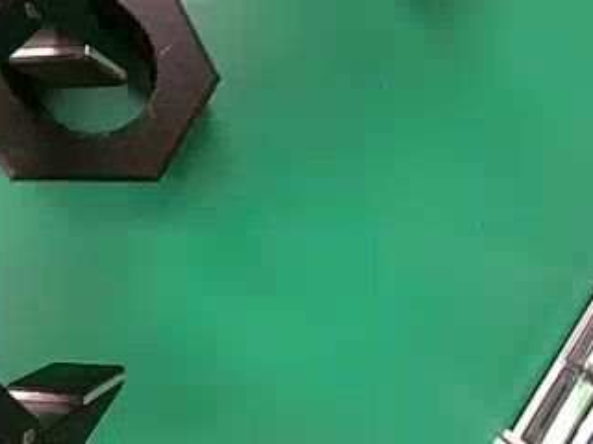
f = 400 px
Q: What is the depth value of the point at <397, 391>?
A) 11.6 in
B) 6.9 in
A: A)
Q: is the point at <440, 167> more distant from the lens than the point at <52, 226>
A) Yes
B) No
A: A)
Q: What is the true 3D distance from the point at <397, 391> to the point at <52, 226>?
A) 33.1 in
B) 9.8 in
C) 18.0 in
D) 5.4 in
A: B)
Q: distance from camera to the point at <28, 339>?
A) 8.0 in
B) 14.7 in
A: A)
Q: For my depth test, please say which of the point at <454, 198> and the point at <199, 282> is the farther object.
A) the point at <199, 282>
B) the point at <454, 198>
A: B)
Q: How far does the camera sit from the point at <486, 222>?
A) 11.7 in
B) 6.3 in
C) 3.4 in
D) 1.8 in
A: A)
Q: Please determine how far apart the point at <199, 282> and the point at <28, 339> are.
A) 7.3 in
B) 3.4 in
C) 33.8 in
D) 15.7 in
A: B)
